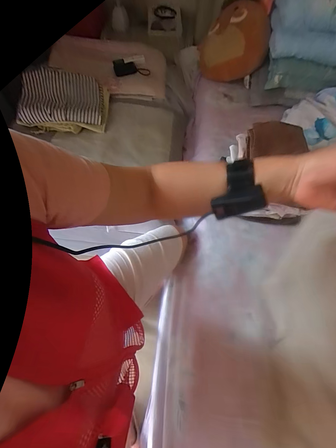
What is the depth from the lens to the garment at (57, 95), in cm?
101.0
